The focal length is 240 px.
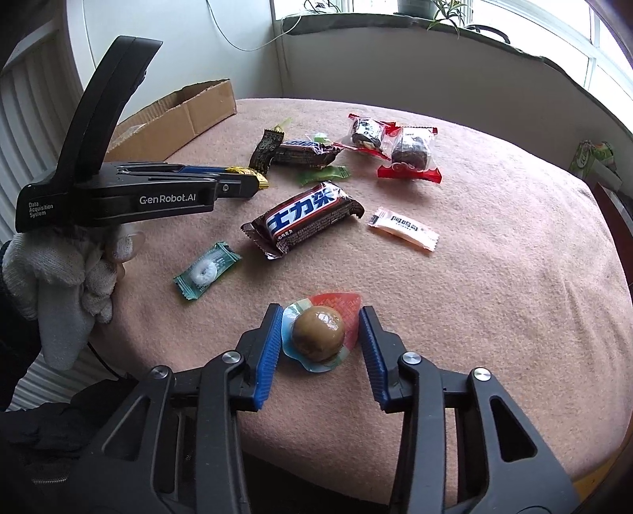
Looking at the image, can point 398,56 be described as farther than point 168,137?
Yes

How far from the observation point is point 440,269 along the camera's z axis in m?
0.142

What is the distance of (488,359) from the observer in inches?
4.01

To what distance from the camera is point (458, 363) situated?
0.104 m

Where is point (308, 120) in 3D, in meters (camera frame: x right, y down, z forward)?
(-0.013, -0.176, 0.297)

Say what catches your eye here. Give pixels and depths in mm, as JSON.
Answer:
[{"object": "egg-shaped snack", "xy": [318, 334], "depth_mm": 108}]

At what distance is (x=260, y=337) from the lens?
0.091 metres

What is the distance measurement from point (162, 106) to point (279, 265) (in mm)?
456

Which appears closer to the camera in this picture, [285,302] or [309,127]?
[285,302]

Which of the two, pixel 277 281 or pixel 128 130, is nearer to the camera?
pixel 277 281

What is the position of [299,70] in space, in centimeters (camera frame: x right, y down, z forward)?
(-6.5, -63.3, 68.5)

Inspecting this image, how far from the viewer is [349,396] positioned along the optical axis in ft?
0.334

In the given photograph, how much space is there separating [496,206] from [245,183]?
0.725ft

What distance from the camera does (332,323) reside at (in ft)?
0.365

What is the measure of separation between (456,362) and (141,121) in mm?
556

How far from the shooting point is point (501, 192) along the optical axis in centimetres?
19.0

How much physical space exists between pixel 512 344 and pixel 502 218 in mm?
117

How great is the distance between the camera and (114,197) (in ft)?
0.264
